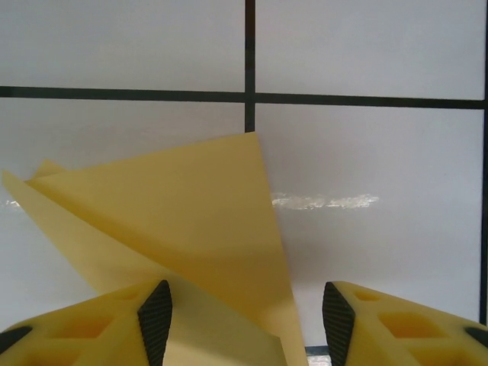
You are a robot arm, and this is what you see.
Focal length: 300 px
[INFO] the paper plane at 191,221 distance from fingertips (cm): 3.5
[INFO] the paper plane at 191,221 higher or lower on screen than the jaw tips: higher
